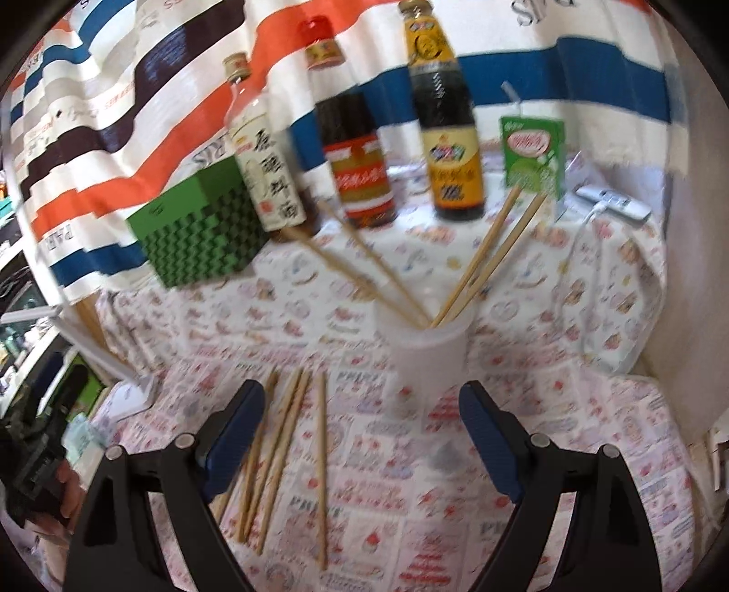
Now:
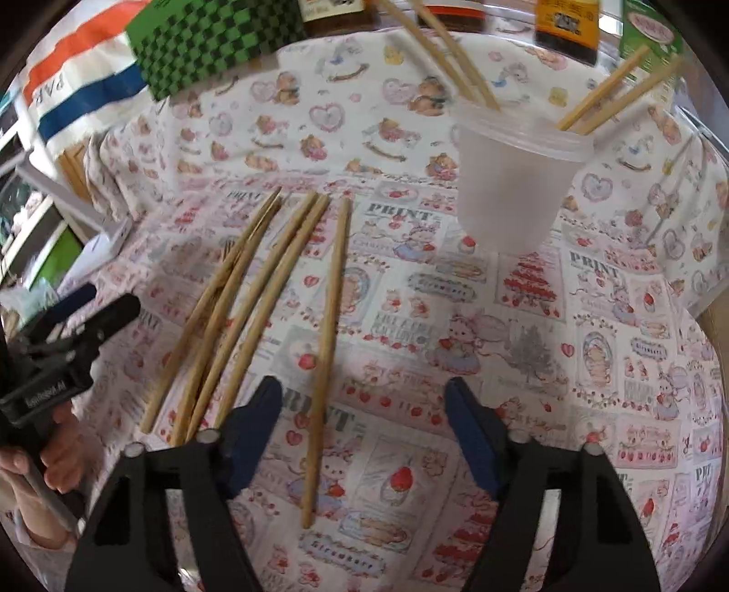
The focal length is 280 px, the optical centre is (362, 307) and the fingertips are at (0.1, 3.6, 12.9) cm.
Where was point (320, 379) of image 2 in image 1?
[320, 491]
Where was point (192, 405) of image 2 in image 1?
[246, 514]
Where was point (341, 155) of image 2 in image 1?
[314, 332]
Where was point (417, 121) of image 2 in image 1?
[360, 306]
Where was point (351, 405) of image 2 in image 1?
[340, 504]
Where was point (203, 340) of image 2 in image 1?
[246, 476]
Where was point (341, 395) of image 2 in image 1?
[334, 499]
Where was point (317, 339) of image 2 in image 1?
[316, 470]
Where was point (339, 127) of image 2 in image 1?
[308, 315]
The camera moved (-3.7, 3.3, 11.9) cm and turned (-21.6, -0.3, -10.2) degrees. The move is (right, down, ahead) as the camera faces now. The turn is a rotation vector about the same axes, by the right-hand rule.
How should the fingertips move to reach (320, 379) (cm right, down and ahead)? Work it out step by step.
In image 1: (320, 491)
Lens distortion: too large to triangulate
Depth by eye ≈ 14.7 cm
Right of the camera ≈ -2.3 cm
Down from the camera ≈ 3.9 cm
From the fingertips = (right, down, depth) - fingertips = (-2.3, 3.9, 14.7) - (0.1, 3.6, 12.9) = (-2.4, 0.3, 1.8) cm
If I closed now, would that point be between the fingertips? no
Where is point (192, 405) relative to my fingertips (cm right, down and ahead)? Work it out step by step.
In image 1: (246, 514)
Lens distortion: too large to triangulate
Depth by eye ≈ 14.2 cm
Right of the camera ≈ -10.5 cm
Down from the camera ≈ 6.0 cm
From the fingertips = (right, down, depth) - fingertips = (-10.5, 6.0, 14.2) - (0.1, 3.6, 12.9) = (-10.6, 2.4, 1.3) cm
If I closed now, would that point be between the fingertips? no
